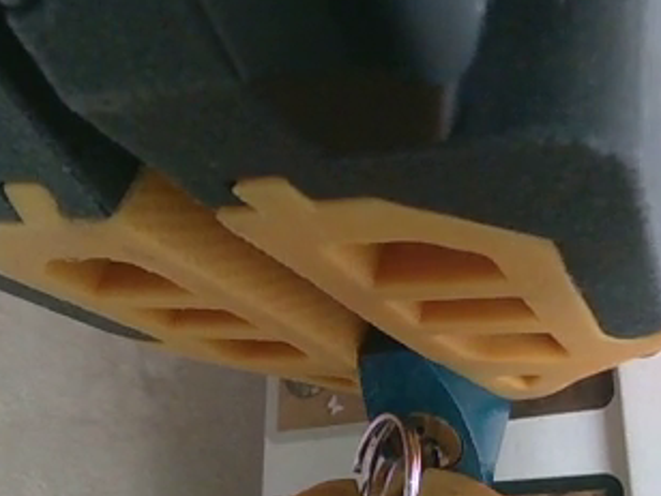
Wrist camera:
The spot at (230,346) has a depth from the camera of 3.4 inches.
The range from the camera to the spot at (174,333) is 3.1 inches.
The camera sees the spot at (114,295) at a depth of 2.8 inches.
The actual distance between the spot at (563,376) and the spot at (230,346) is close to 1.3 inches.
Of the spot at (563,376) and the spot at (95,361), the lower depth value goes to the spot at (563,376).
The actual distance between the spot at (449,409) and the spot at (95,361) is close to 4.3 inches.
